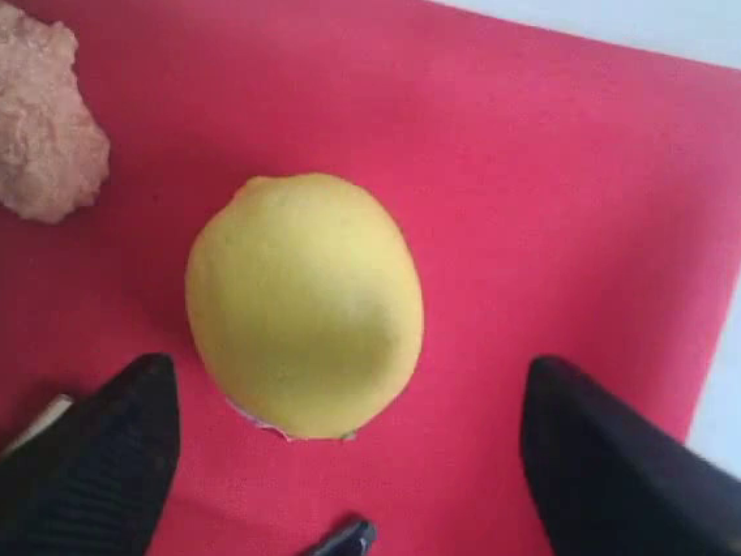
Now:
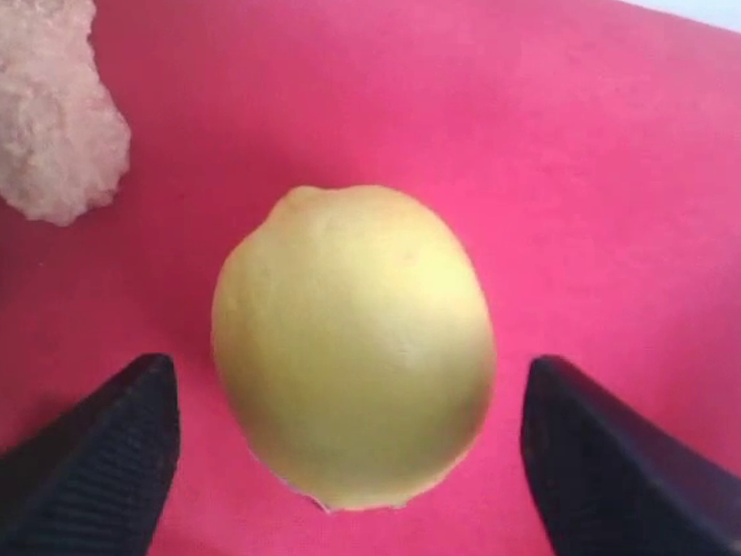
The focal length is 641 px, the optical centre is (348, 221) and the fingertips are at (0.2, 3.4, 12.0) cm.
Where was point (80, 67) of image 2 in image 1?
[66, 90]
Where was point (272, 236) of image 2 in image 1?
[232, 214]
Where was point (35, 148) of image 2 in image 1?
[30, 157]
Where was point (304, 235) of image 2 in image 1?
[258, 210]
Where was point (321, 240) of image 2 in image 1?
[272, 213]
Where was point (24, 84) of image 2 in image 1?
[19, 105]
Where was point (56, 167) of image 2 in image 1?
[48, 173]
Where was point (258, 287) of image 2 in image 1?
[223, 253]
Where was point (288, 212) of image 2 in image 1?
[246, 195]
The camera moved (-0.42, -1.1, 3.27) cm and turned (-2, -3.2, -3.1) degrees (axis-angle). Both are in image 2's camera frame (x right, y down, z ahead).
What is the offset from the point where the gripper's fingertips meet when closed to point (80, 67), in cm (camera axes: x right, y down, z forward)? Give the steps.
Same point in image 1: (66, 90)
Lens distortion: small
Corrected for the turn = (66, 90) rotated by (2, 3.2, 3.1) degrees = (114, 56)
Parallax in x = 114 - 80 = 34 px
Pixels from centre = 114 - 348 = -234 px
Depth = (focal length · move right - pixels from centre · move ahead) / parallax = (641 · (-0.42) - (-234) · 3.27) / 34 = (-269.22 - (-765.18)) / 34 = 495.96 / 34 = 14.6 cm
Right of the camera = (x - centre x) · depth / focal length = (80 - 348) · 14.6 / 641 = -6.1 cm
Down from the camera = (y - centre y) · depth / focal length = (67 - 221) · 14.6 / 641 = -3.5 cm
From the fingertips = (right, down, depth) - fingertips = (-6.1, -3.5, 14.6) - (0.2, 3.4, 12.0) = (-6.3, -6.9, 2.6) cm
Between the fingers? no
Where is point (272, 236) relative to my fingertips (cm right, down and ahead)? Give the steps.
Same point in image 1: (232, 214)
Lens distortion: small
Corrected for the turn = (232, 214) rotated by (2, 3.2, 3.1) degrees = (270, 187)
Parallax in y = 187 - 236 = -49 px
Pixels from centre = 187 - 221 = -34 px
Depth = (focal length · move down - pixels from centre · move ahead) / parallax = (641 · (-1.1) - (-34) · 3.27) / (-49) = (-705.1 - (-111.18)) / (-49) = -593.92 / (-49) = 12.1 cm
Right of the camera = (x - centre x) · depth / focal length = (272 - 348) · 12.1 / 641 = -1.4 cm
Down from the camera = (y - centre y) · depth / focal length = (236 - 221) · 12.1 / 641 = 0.3 cm
From the fingertips = (right, down, depth) - fingertips = (-1.4, 0.3, 12.1) - (0.2, 3.4, 12.0) = (-1.6, -3.1, 0.1) cm
Between the fingers? no
